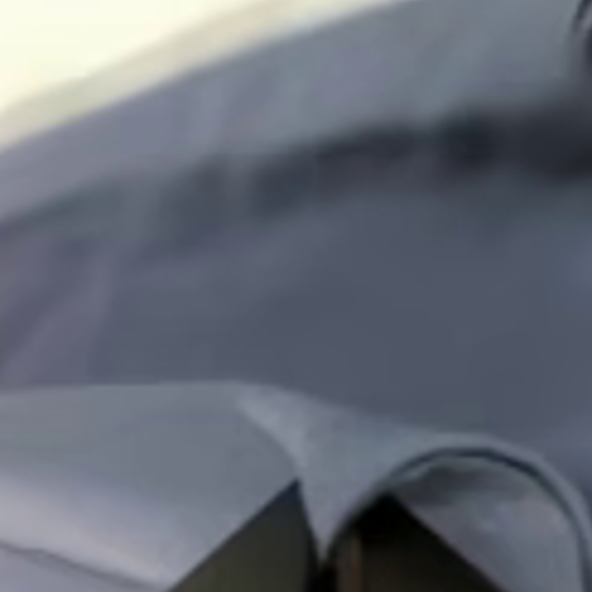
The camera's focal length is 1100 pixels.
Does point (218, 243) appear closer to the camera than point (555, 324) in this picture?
no
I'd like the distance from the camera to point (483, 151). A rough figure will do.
22 centimeters
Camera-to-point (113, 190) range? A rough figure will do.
30 centimeters
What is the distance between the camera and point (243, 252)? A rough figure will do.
28 centimeters
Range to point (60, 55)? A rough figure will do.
30 centimeters
